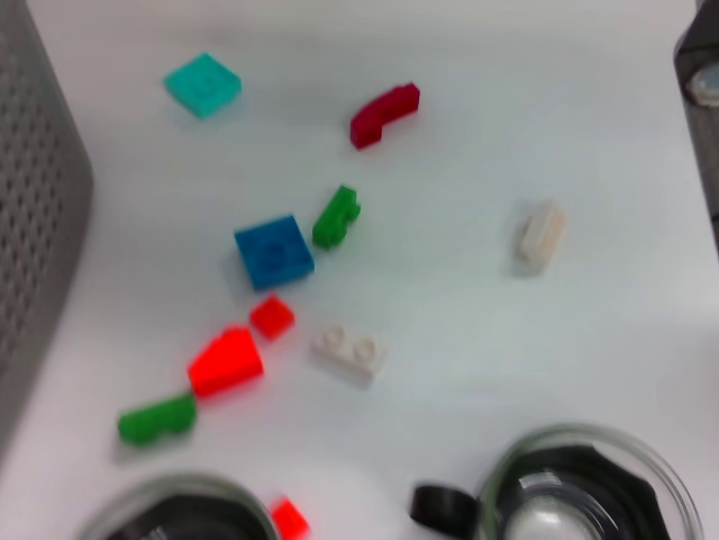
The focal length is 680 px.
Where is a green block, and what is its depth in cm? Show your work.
Pixel: (340, 213)
Edges: (320, 246), (354, 192)
Span in the image = √((354 − 320)² + (246 − 192)²) = 64 px
Real span ≈ 3.4 cm
Depth = focal length × real span / span in the image = 680 × 3.4 / 64 = 36.1 cm
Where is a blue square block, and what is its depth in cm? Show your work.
Pixel: (275, 253)
Edges: (244, 262), (305, 242)
Span in the image = √((305 − 244)² + (262 − 242)²) = 64 px
Real span ≈ 3.1 cm
Depth = focal length × real span / span in the image = 680 × 3.1 / 64 = 32.9 cm
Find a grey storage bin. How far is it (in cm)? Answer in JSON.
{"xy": [46, 174], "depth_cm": 29.7}
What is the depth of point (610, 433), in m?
0.26
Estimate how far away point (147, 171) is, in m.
0.37
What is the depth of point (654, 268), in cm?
34.4
